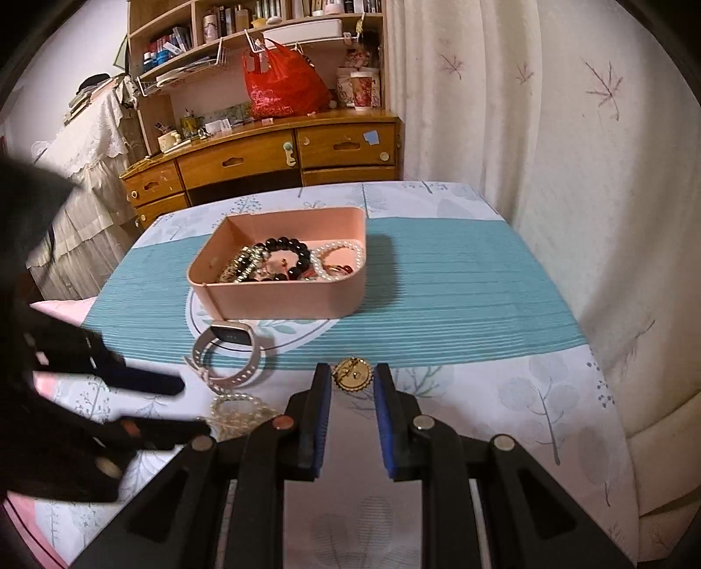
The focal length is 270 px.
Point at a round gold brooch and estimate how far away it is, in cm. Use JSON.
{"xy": [352, 373], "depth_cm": 12.7}
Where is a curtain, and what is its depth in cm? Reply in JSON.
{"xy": [548, 131], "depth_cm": 19.6}
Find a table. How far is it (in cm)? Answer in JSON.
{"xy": [548, 416], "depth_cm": 15.5}
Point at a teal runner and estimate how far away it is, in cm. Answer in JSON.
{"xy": [460, 298], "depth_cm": 24.7}
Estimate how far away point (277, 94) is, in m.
0.749
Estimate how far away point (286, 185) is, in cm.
90.6
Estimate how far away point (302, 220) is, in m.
0.303
